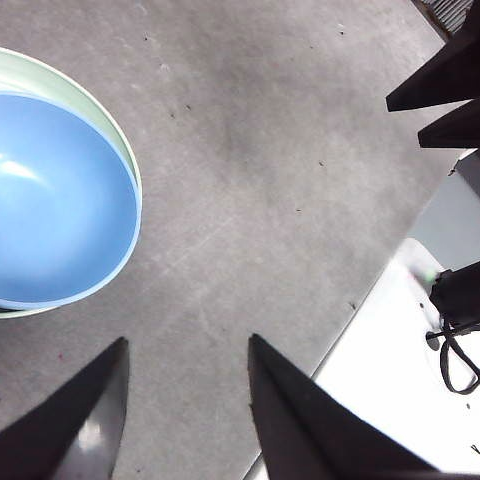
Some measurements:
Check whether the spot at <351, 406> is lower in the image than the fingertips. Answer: yes
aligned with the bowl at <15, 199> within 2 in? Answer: no
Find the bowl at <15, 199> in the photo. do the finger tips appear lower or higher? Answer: lower
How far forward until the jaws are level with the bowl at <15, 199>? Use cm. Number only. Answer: 19.2
